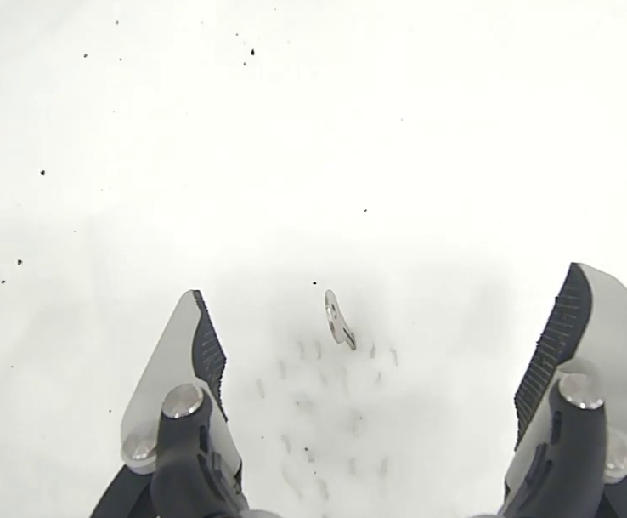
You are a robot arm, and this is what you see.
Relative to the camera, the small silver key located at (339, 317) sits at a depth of 0.157 metres.
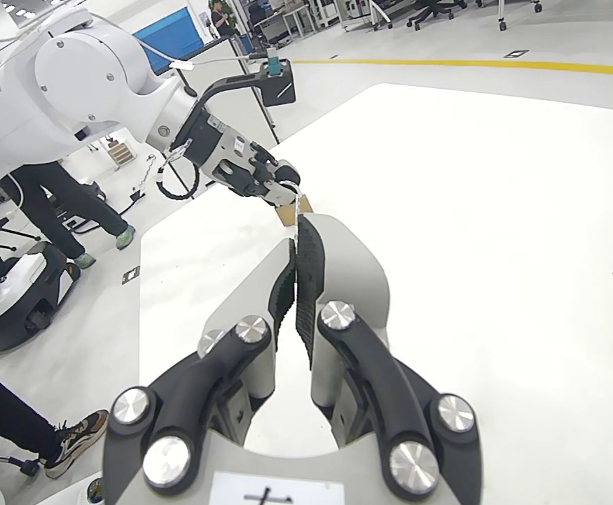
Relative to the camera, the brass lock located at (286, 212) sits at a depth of 0.436 metres.
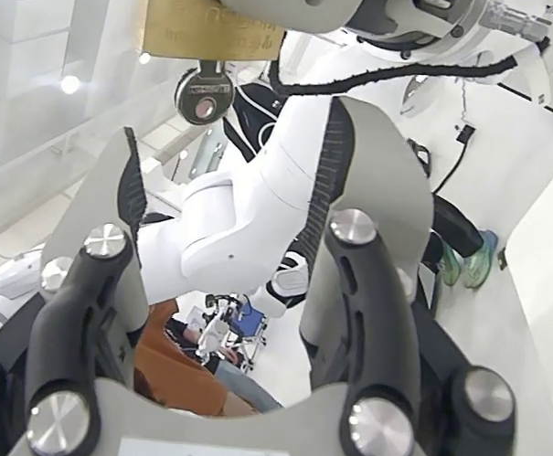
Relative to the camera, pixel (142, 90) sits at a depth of 5.400 metres.
